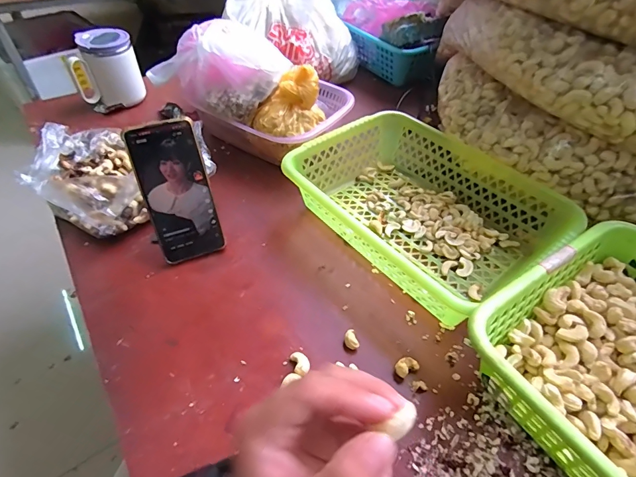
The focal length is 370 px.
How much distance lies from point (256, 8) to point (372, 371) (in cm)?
72.0

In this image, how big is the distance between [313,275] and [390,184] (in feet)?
0.708

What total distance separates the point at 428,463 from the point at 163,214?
38.6 cm

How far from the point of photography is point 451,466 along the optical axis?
0.326m

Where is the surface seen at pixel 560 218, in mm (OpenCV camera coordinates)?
(303, -24, 465)

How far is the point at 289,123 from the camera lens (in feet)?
1.831

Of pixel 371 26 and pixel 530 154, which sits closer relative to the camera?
pixel 530 154

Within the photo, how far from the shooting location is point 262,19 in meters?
0.736

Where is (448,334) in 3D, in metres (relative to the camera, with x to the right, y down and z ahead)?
(0.145, 0.107, 0.416)

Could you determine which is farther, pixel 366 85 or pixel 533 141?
pixel 366 85

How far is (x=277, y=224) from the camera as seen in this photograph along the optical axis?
1.755ft

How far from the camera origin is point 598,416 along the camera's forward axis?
1.089 ft

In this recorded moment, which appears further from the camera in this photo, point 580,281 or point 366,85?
point 366,85

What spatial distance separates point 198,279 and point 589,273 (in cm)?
44.7

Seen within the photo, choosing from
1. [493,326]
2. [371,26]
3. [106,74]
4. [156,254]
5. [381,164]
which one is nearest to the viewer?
[493,326]

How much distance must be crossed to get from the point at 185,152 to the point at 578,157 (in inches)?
19.13

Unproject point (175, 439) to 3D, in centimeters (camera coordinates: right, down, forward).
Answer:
(-12.7, 18.0, 33.5)

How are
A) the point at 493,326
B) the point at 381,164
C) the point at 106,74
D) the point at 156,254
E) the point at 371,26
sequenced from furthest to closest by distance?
1. the point at 371,26
2. the point at 106,74
3. the point at 381,164
4. the point at 156,254
5. the point at 493,326

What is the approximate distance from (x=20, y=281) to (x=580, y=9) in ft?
6.430

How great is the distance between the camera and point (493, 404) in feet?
1.194

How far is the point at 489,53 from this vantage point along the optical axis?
0.504 m

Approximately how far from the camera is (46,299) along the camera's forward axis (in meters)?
1.656

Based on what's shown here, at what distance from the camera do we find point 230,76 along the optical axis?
57.1 centimetres
